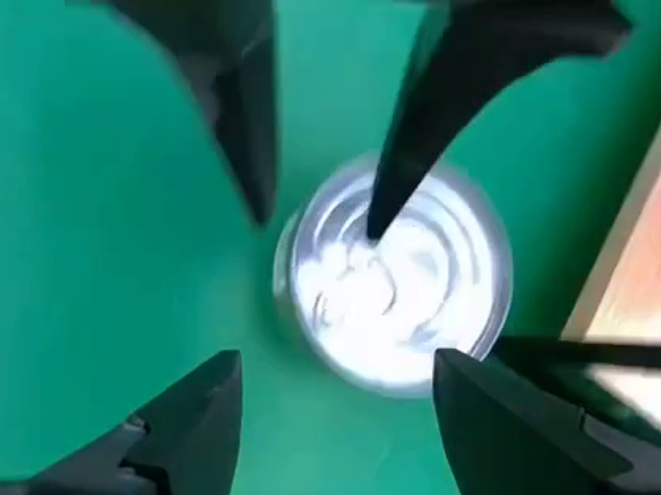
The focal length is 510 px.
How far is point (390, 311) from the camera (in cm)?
16.6
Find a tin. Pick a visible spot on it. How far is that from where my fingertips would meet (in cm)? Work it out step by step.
Where the fingertips would meet: pixel (341, 371), depth ≈ 10.9 cm
Tin: pixel (398, 298), depth ≈ 16.6 cm
Forward = object depth − fingertip depth = 16.6 − 10.9 = 5.7 cm
Right of the fingertips ≈ 2.4 cm
Down from the fingertips ≈ -1.4 cm
Total distance = √(forward² + right² + down²) = √(5.7² + 2.4² + (-1.4)²) = 6.3 cm
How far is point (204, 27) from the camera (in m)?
0.10
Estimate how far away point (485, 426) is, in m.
0.09
